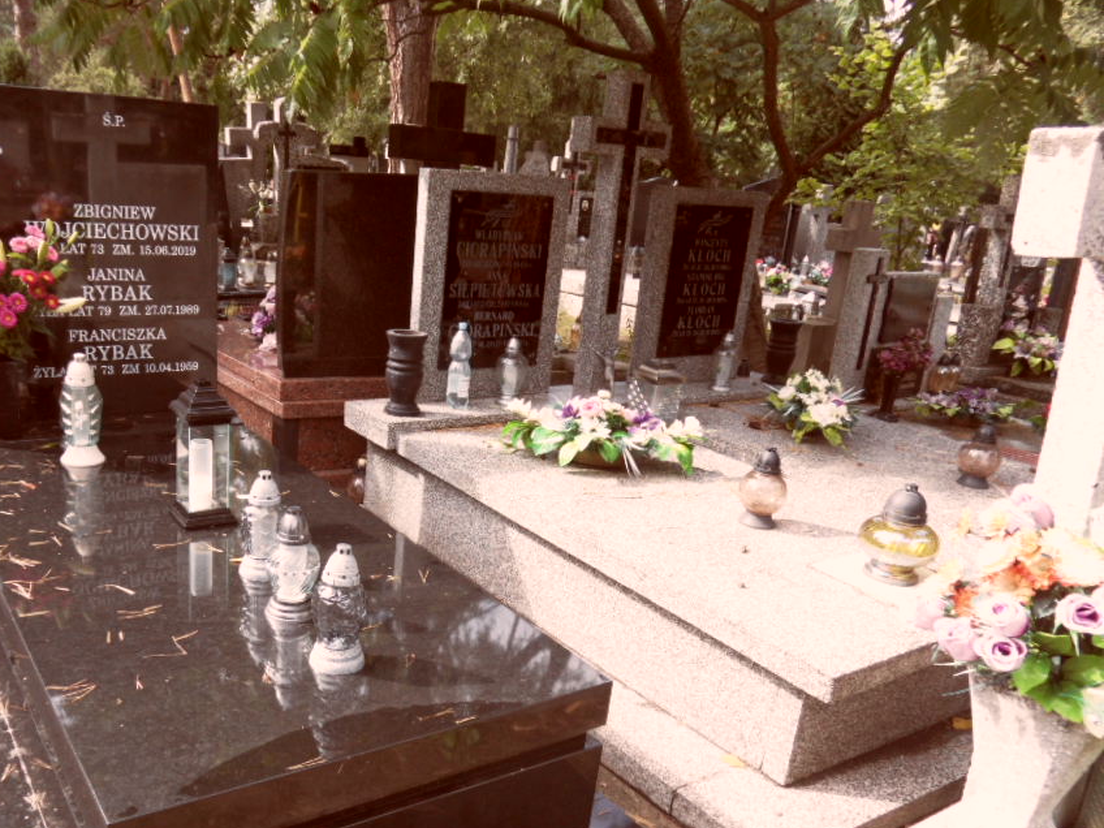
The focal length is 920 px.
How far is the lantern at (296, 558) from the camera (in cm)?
172.1
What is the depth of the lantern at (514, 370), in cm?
372.2
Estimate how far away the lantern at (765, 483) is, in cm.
268.0
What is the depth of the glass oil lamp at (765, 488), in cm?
268.0
